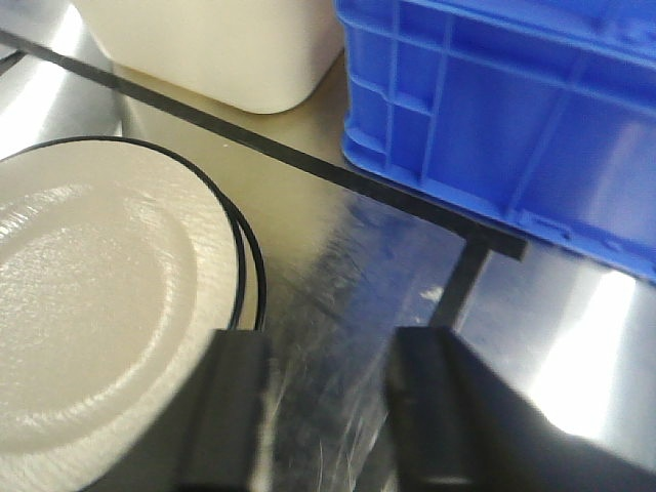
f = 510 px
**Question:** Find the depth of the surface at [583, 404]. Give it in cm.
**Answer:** Close to 31.0 centimetres.

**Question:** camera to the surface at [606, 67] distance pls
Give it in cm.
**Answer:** Depth: 23.5 centimetres.

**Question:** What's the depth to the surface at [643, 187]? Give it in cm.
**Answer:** Roughly 28.6 centimetres from the viewpoint.

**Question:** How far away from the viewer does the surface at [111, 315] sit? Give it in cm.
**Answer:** Looks like 30.9 centimetres.

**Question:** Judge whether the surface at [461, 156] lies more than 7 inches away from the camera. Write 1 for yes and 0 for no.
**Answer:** 1

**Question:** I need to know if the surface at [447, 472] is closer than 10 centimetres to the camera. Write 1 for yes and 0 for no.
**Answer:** 1

